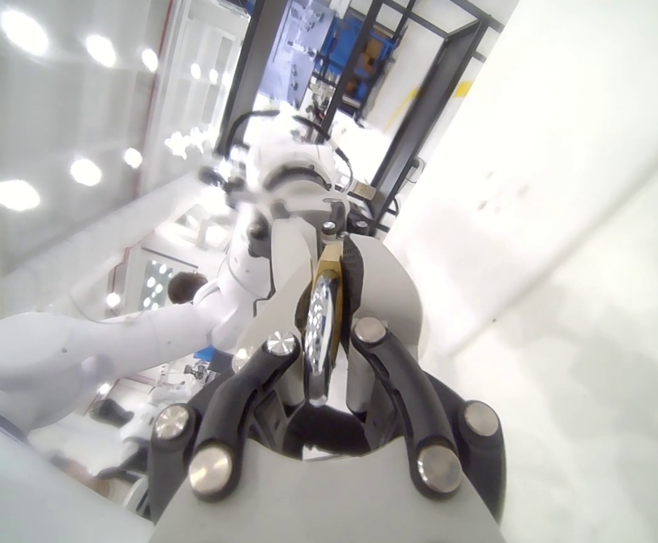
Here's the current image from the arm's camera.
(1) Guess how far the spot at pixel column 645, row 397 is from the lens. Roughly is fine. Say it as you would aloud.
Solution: Thirteen centimetres
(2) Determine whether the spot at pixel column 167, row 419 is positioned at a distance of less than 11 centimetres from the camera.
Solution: Yes
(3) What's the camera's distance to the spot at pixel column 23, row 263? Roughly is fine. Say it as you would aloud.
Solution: Three hundred fifty-nine centimetres
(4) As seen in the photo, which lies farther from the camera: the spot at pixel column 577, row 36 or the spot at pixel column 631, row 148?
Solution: The spot at pixel column 577, row 36
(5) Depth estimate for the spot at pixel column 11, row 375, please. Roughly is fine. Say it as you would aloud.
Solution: Thirty-two centimetres
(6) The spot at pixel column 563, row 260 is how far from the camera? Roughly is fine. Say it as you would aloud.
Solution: Twenty centimetres
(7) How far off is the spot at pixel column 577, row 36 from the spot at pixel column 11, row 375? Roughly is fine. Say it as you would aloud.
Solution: Sixty-seven centimetres
